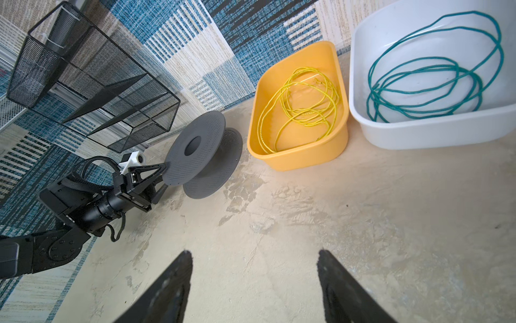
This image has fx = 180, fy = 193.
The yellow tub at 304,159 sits 20.1 centimetres from the gripper's fingertips.
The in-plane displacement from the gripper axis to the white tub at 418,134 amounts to 18.2 centimetres right and 2.1 centimetres up.
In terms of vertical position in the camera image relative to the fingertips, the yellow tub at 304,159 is further up.
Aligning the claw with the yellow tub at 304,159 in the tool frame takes 7.7 centimetres right and 3.6 centimetres down.
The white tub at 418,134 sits 22.2 centimetres from the gripper's fingertips.
